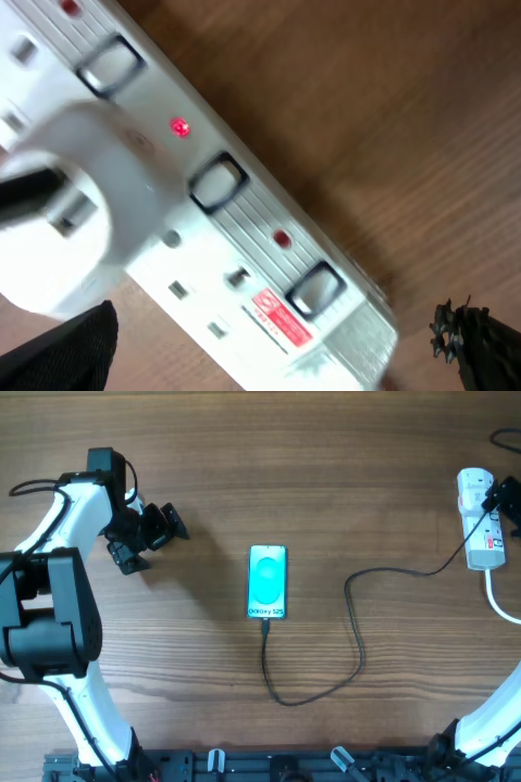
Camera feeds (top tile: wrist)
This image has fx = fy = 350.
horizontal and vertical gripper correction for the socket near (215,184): Left by 1 inch, then up by 1 inch.
